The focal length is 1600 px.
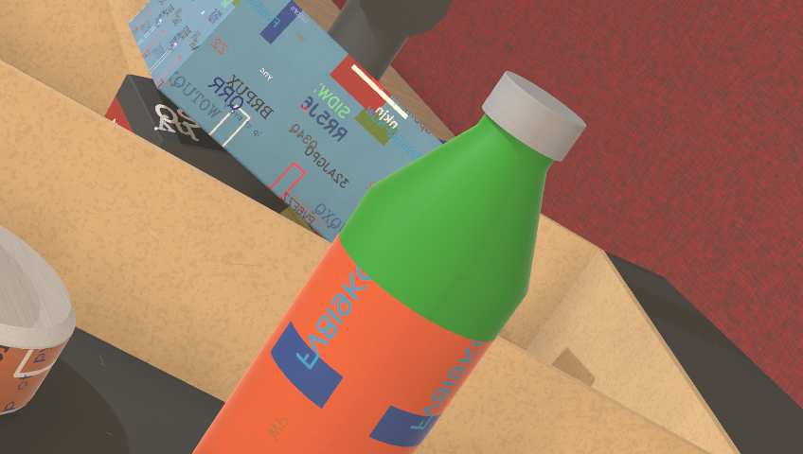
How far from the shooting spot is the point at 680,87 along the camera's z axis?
13.796 feet

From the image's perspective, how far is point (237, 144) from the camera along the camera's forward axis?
24.25 inches

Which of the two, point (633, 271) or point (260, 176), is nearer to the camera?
point (260, 176)

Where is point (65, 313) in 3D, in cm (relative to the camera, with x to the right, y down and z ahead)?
(-10.8, 2.8, 51.3)

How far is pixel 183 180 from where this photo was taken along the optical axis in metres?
0.582

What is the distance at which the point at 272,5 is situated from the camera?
606 mm

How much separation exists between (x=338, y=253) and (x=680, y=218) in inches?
142.29

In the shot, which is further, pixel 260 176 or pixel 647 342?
pixel 647 342

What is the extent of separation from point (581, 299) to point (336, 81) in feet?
1.017

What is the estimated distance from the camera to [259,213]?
1.939ft

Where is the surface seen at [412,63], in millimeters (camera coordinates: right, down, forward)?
(36, -533, 5226)

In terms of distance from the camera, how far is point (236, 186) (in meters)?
0.678

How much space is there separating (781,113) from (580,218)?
665 millimetres

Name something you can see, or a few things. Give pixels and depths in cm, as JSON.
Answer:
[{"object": "box", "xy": [280, 100], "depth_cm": 61.5}]

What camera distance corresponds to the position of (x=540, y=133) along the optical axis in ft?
1.574

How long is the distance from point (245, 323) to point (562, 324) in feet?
1.053

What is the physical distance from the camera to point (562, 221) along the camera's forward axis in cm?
437.8
